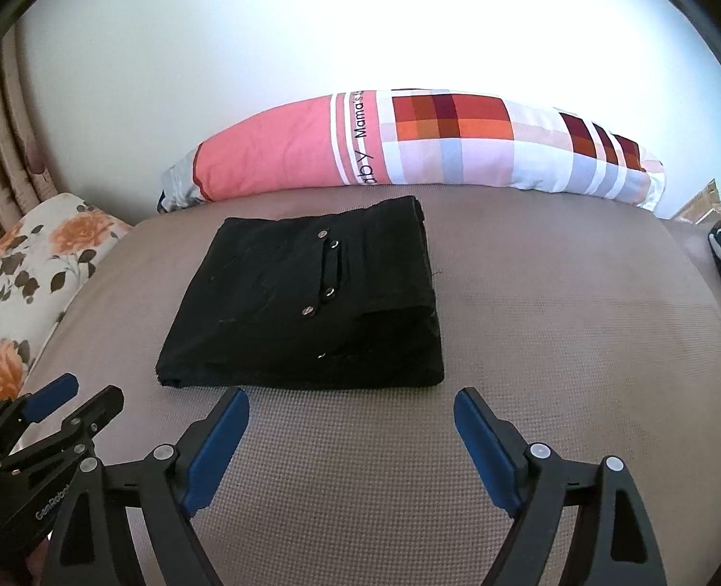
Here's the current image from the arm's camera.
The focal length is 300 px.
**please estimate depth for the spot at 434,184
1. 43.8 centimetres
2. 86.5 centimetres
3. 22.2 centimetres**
1

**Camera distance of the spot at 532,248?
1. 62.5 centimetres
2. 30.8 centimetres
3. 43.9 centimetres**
2

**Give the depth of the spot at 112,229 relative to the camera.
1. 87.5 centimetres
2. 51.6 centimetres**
2

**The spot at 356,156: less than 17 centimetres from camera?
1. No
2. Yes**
1

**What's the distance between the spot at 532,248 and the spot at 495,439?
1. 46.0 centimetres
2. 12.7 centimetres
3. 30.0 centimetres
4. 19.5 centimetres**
3

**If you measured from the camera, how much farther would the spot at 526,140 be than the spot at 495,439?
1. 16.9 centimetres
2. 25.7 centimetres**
2

